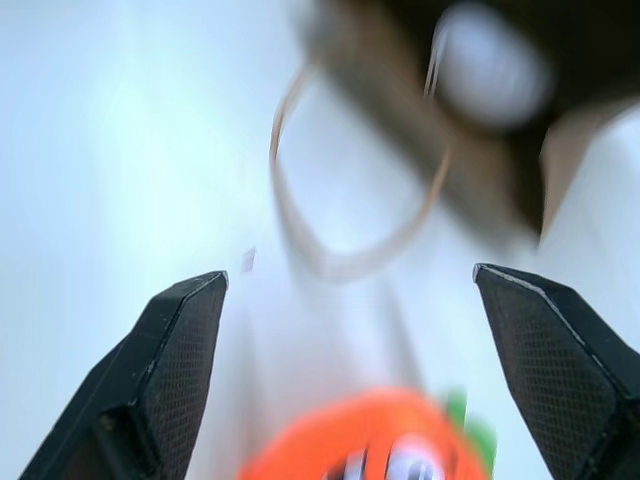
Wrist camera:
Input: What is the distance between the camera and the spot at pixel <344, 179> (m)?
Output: Around 0.207m.
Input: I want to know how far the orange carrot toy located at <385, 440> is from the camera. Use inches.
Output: Looks like 5.2in.
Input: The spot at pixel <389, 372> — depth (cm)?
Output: It's 17.2cm away.
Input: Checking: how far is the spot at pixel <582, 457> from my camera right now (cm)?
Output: Looks like 6.4cm.
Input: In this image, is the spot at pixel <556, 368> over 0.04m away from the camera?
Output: Yes.
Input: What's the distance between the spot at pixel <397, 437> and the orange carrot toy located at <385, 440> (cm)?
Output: ~0.5cm
